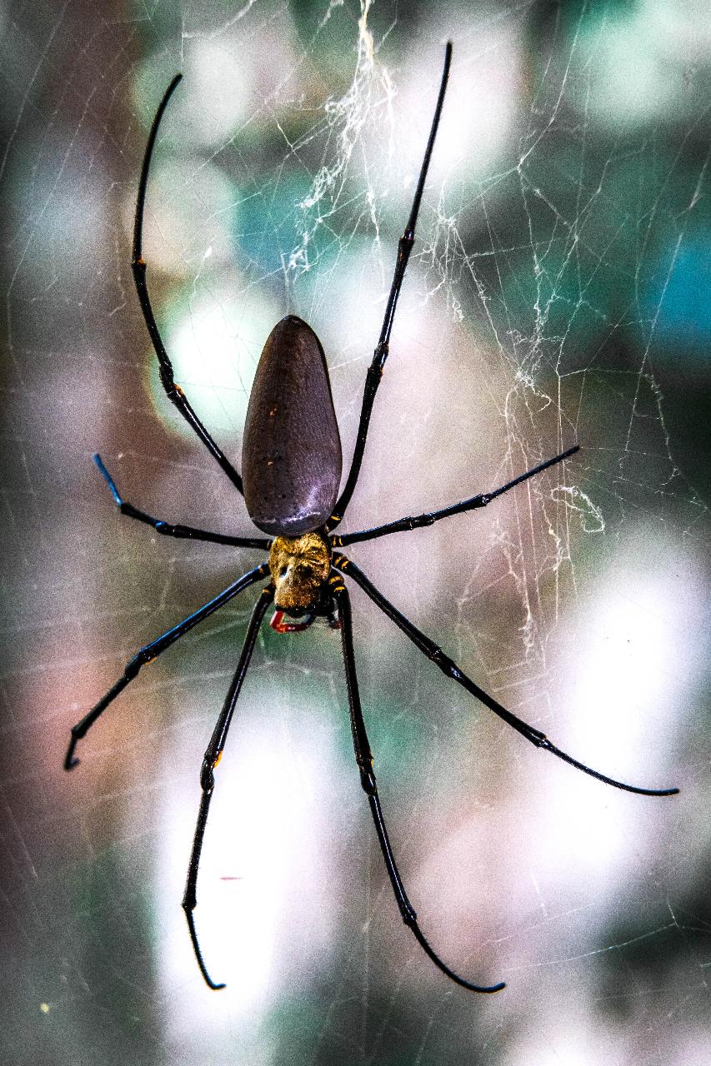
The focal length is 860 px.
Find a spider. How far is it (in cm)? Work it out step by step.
Position in the image: (301, 535)
Opposite edges: (179, 75), (448, 977)
Span in the image = sqrt((448 - 179)**2 + (977 - 75)**2) = 941 px
True span ~ 12.0 cm
Distance = focal length * true span / span in the image = 860 * 12.0 / 941 = 11.0 cm
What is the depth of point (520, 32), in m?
0.141
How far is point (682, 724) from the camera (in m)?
0.160
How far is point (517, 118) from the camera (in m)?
0.139
